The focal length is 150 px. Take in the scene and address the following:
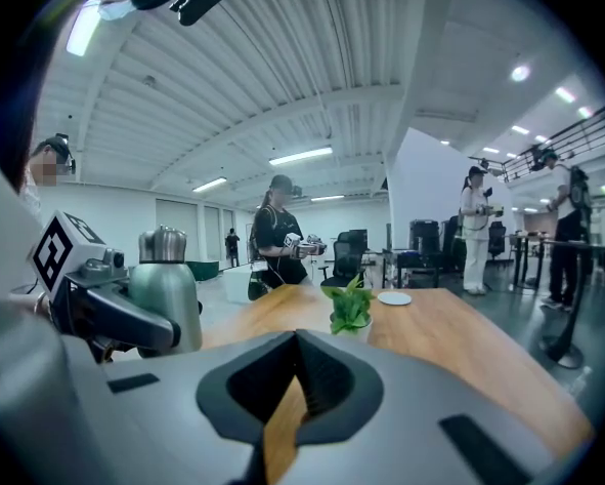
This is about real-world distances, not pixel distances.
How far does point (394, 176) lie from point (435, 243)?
1473mm

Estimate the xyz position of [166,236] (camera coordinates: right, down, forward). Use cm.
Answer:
(-15.3, -0.9, 14.0)

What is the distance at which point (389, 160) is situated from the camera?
271.0 centimetres

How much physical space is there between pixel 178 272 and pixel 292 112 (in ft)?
7.727

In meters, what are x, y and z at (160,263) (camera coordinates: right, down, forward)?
(-0.157, 0.021, 0.133)

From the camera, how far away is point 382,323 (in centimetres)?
45.8

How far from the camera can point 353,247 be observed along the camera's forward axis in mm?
2416

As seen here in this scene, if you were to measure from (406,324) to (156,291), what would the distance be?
2.059 ft

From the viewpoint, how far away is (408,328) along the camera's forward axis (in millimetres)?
400

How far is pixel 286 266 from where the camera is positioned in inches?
44.23

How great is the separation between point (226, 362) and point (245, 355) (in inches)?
0.41

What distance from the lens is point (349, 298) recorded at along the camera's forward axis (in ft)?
1.156

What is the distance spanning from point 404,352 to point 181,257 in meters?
0.504

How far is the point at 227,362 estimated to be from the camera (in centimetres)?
5.6

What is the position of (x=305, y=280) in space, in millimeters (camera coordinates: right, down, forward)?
(26, 306, 1224)

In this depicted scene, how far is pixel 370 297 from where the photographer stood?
0.311 metres

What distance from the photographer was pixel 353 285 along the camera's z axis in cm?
36.9
